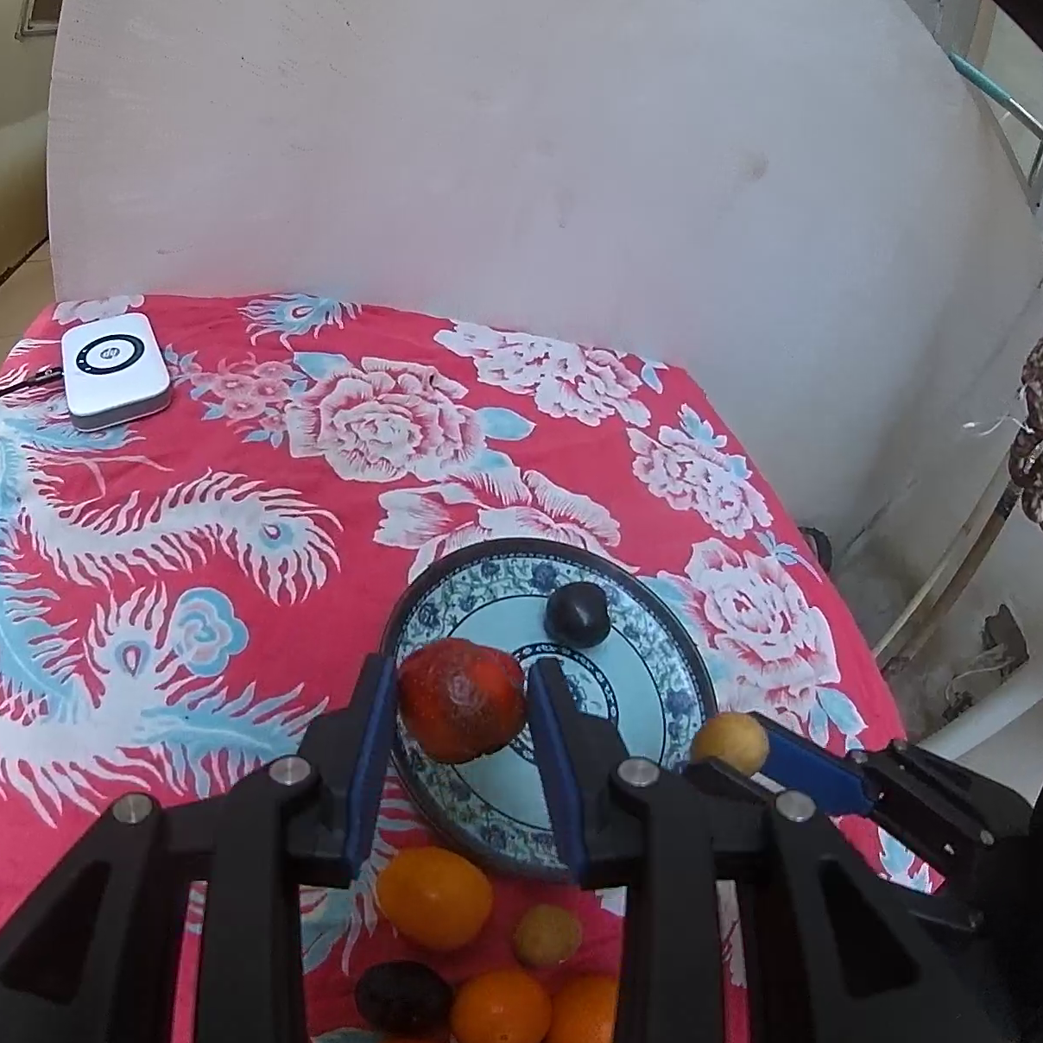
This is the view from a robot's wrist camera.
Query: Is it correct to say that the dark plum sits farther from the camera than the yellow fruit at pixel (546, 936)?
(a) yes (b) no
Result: (a) yes
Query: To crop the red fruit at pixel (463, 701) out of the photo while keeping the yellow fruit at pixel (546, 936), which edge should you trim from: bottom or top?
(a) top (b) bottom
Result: (a) top
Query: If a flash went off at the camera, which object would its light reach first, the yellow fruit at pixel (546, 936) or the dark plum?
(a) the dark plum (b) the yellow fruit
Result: (b) the yellow fruit
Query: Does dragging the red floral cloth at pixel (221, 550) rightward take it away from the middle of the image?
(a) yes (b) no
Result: (b) no
